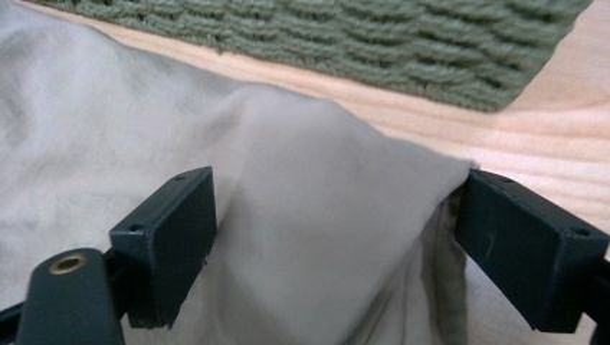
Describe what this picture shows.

A close-up shows two black gripper fingers on either side of a bunched grey cloth on a light wooden surface, with a green woven item along the top edge.

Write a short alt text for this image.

Black gripper fingers around grey fabric beside a green woven object on wood.

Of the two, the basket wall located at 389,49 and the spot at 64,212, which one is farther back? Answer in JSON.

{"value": "basket wall located at 389,49"}

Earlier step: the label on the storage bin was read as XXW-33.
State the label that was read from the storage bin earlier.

XXW-33

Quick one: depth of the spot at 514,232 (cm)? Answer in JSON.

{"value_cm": 7.2}

